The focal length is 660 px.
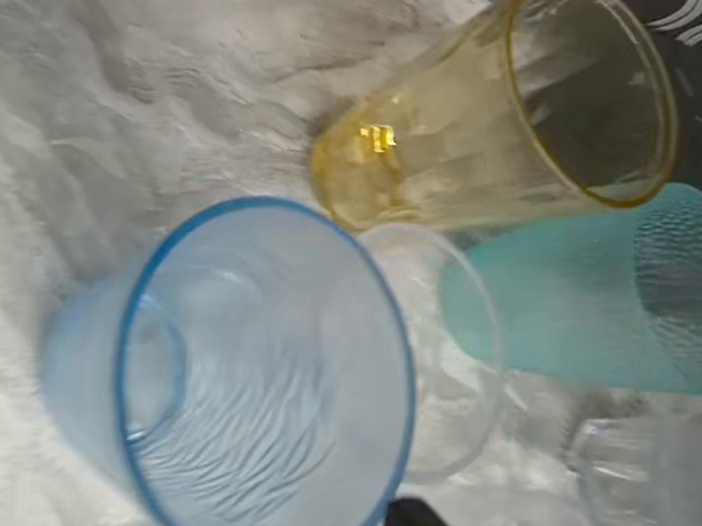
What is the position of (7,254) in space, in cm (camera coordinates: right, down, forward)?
(-14.1, -0.2, 25.3)

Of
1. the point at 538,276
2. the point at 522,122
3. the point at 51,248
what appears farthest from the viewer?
the point at 538,276

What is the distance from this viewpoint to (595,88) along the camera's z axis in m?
0.296

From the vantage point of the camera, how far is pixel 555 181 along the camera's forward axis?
0.248m

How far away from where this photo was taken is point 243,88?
0.331 m

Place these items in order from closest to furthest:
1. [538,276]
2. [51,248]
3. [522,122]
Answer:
[522,122] → [51,248] → [538,276]

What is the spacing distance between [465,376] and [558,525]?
0.089m

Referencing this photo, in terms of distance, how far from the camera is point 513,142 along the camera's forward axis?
249 millimetres

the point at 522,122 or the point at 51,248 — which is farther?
the point at 51,248

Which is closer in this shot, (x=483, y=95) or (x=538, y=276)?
(x=483, y=95)

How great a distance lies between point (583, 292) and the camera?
31.5 cm

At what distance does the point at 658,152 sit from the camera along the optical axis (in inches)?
10.94

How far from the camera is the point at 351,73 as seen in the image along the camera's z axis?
0.374 metres

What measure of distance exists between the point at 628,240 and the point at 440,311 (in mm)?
111

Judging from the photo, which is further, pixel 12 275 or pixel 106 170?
pixel 106 170

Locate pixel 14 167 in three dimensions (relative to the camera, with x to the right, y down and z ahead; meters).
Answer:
(-0.143, -0.037, 0.258)

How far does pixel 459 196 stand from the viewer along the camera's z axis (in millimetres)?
284

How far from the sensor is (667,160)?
0.899 feet

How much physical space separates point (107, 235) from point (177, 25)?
0.108 m

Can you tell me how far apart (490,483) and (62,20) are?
12.12 inches

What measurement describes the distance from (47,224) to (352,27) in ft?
0.678

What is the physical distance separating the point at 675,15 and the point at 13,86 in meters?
0.464

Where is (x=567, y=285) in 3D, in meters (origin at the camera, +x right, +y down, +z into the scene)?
(0.088, 0.006, 0.322)
